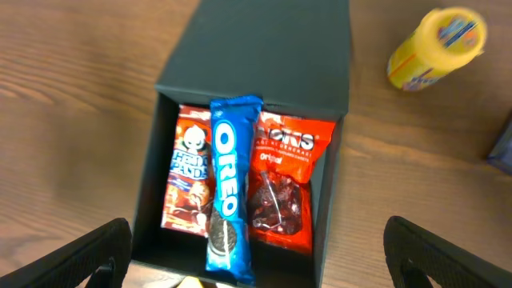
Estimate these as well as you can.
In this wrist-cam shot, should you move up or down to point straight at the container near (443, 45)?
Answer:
Up.
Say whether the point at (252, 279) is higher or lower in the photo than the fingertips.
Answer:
Lower.
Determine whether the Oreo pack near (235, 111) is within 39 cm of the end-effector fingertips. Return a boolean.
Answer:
True
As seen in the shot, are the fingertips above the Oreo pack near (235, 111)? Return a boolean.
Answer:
False.
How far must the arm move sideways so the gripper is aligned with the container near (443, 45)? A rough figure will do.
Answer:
17 cm to the right.
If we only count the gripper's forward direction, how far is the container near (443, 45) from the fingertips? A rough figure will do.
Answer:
18 cm.
